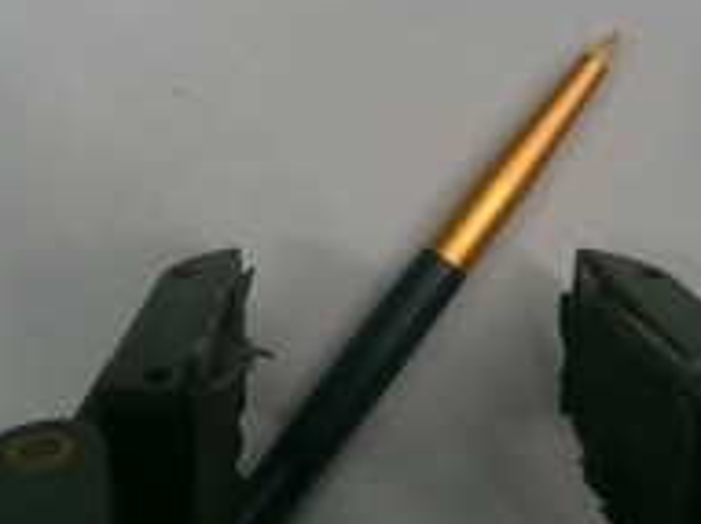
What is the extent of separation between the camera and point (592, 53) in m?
0.11

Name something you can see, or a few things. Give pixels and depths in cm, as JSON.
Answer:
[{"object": "dark pen", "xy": [511, 188], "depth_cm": 10.9}]

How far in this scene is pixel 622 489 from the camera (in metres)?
0.08

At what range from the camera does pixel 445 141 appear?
117mm

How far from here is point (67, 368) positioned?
11.4 centimetres

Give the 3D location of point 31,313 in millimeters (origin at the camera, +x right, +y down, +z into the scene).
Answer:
(-46, 8, 115)

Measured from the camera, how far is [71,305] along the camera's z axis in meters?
0.12

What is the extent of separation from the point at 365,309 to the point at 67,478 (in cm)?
6.0

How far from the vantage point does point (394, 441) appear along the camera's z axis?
0.374ft

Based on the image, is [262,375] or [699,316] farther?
[262,375]

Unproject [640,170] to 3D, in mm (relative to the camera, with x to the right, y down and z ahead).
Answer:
(42, -13, 116)

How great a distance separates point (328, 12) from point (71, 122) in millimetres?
41

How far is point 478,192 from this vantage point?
0.11 m

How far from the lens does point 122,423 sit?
0.07 meters

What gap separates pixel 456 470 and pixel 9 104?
84 mm

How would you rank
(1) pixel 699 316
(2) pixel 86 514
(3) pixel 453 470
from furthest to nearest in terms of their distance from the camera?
1. (3) pixel 453 470
2. (1) pixel 699 316
3. (2) pixel 86 514

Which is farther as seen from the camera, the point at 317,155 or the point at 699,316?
the point at 317,155
